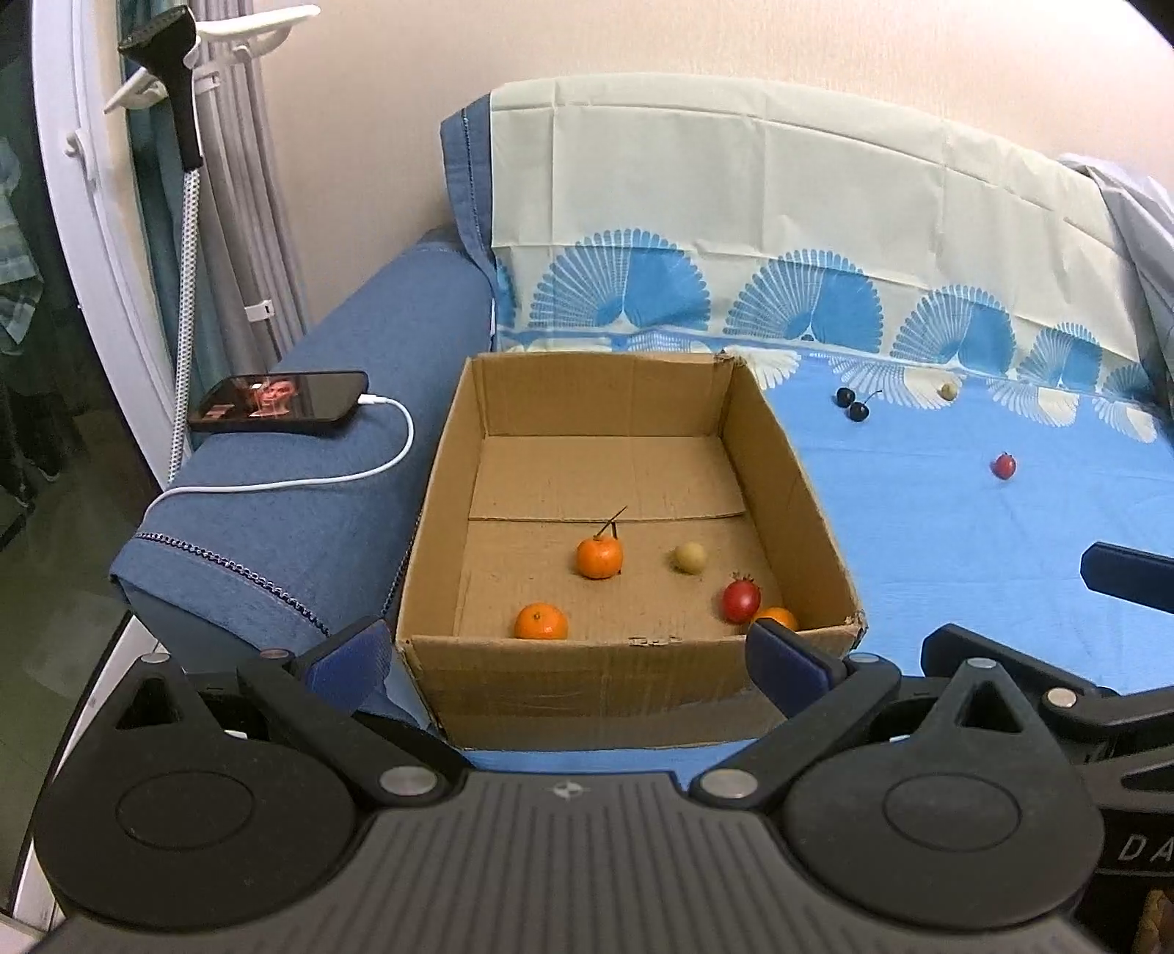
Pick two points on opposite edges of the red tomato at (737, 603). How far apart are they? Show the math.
Physical size ~ 4.0 cm
Edges: (728, 623), (751, 577)
Size in the image = sqrt((751 - 728)**2 + (623 - 577)**2) = 51 px
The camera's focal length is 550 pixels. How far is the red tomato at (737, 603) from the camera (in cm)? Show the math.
Distance = focal length * physical size / size in the image = 550 * 4.0 / 51 = 43.1 cm
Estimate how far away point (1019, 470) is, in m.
0.578
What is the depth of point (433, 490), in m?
0.388
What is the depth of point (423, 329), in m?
0.576
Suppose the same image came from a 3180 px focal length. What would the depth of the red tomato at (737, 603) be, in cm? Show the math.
Distance = focal length * physical size / size in the image = 3180 * 4.0 / 51 = 249.4 cm
